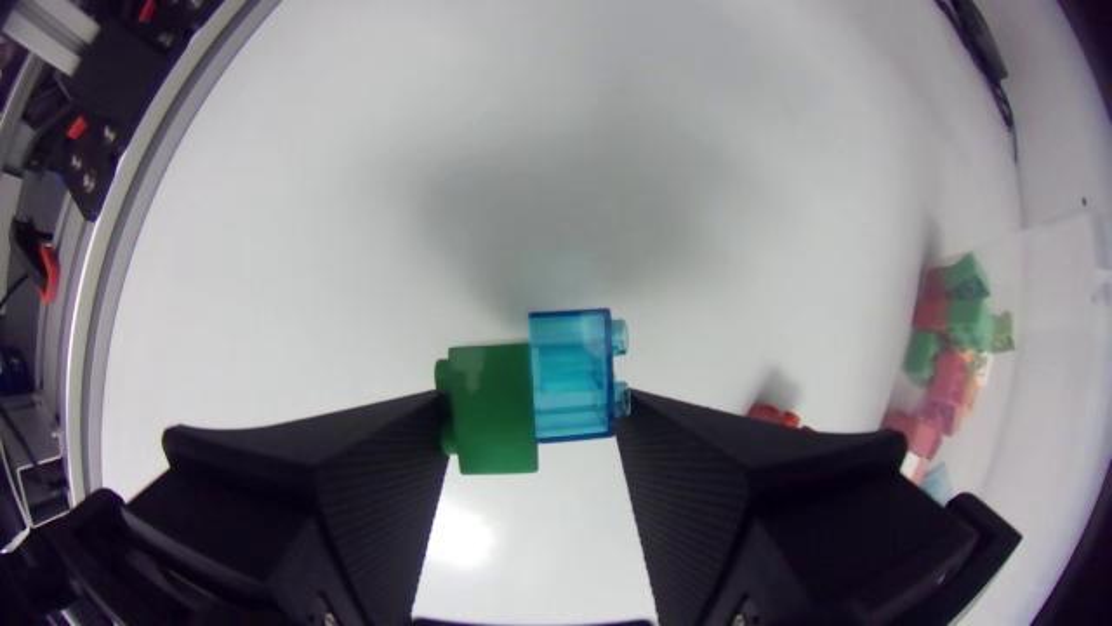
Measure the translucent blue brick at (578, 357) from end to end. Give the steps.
Actual span ≈ 3.6 cm
Opposite edges: (576, 312), (583, 439)
Apparent span = √((583 − 576)² + (439 − 312)²) = 127 px
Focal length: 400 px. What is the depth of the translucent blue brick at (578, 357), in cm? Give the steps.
Depth = focal length × actual span ÷ apparent span = 400 × 3.6 ÷ 127 = 11.3 cm
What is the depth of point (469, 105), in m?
0.166
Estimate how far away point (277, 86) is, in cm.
15.7
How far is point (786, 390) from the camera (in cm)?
17.4
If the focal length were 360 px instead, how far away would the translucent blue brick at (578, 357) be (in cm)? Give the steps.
Depth = focal length × actual span ÷ apparent span = 360 × 3.6 ÷ 127 = 10.2 cm
